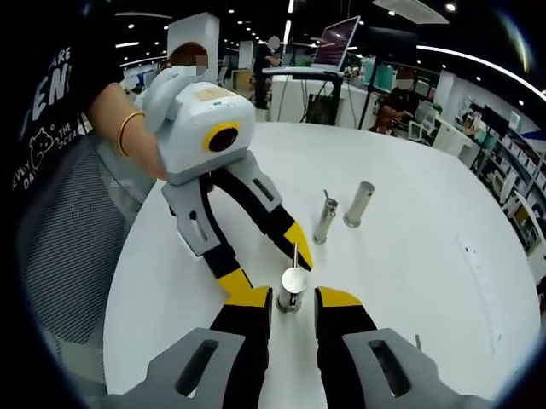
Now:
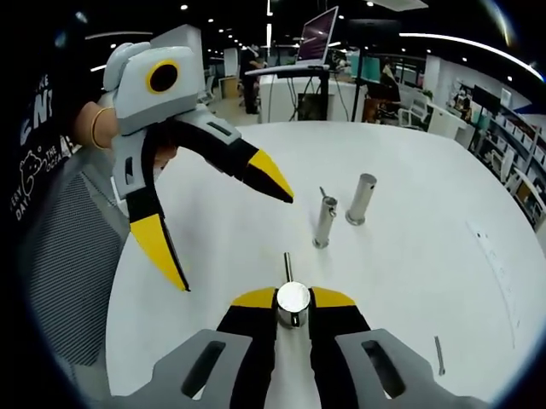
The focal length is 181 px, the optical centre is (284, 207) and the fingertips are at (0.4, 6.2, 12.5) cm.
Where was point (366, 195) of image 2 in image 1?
[364, 201]
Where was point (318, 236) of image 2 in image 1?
[317, 233]
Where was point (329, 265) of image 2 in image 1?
[326, 260]
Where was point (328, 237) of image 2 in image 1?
[326, 235]
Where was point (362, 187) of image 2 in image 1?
[361, 193]
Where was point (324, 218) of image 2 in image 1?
[325, 217]
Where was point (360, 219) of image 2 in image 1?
[356, 222]
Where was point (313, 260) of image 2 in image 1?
[311, 253]
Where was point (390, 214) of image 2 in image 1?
[384, 220]
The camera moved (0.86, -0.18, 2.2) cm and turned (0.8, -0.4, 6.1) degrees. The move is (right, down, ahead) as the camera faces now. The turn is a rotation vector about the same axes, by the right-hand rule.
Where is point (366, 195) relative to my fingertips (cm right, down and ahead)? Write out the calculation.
Match in image 1: (364, 201)
Lens distortion: small
Corrected for the turn = (364, 201) rotated by (-0.8, 0.4, -6.1) degrees = (364, 195)
Parallax in x = 364 - 366 = -2 px, too small to triangulate
Estimated depth ≈ 18.5 cm
Right of the camera ≈ 9.1 cm
Down from the camera ≈ -1.4 cm
From the fingertips = (right, down, depth) - fingertips = (9.1, -1.4, 18.5) - (0.4, 6.2, 12.5) = (8.7, -7.6, 6.0) cm
Would the fingertips close on that exact spot? no
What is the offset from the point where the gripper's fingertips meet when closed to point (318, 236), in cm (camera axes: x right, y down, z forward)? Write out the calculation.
Match in image 1: (317, 233)
Lens distortion: small
Corrected for the turn = (317, 233) rotated by (-0.8, 0.4, -6.1) degrees = (321, 232)
Parallax in y = 232 - 236 = -4 px, too small to triangulate
Estimated depth ≈ 18.5 cm
Right of the camera = (x - centre x) × depth / focal length = (318 - 284) × 18.5 / 181 = 3.5 cm
Down from the camera = (y - centre y) × depth / focal length = (236 - 207) × 18.5 / 181 = 3.0 cm
From the fingertips = (right, down, depth) - fingertips = (3.5, 3.0, 18.5) - (0.4, 6.2, 12.5) = (3.1, -3.2, 6.0) cm
Would the fingertips close on that exact spot? no
